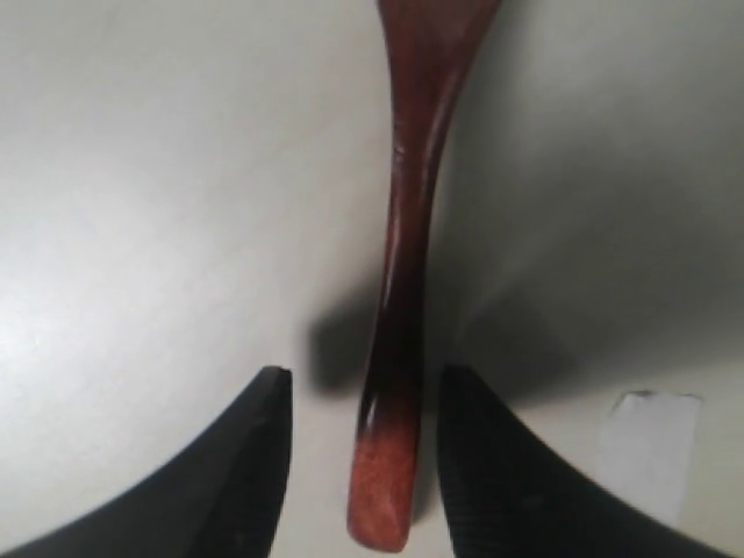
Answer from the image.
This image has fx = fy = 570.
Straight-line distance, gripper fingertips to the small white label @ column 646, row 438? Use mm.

63

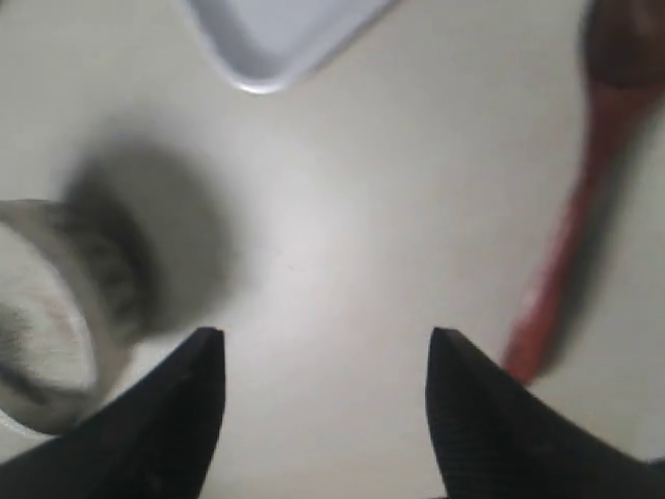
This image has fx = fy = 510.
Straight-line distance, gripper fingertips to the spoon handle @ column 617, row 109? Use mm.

126

